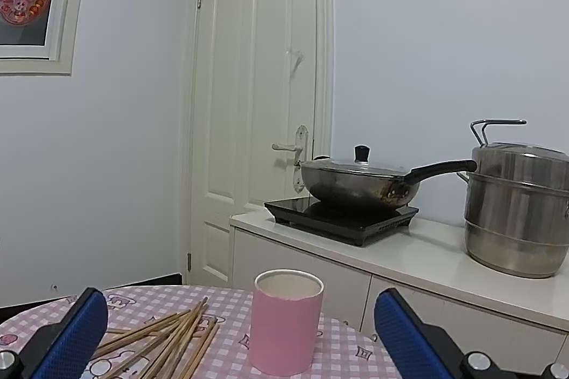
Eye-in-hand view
the pink cylindrical cup span across = 7.7cm
more distant of the induction hob / the steel steamer pot = the induction hob
